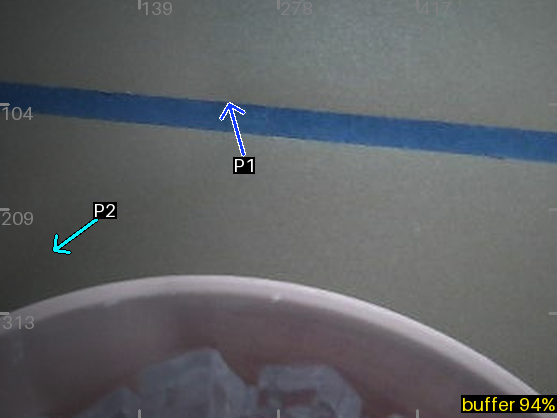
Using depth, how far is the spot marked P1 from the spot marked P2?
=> roughly 3.0 inches
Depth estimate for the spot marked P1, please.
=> roughly 9.9 inches
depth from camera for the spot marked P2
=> roughly 9.6 inches
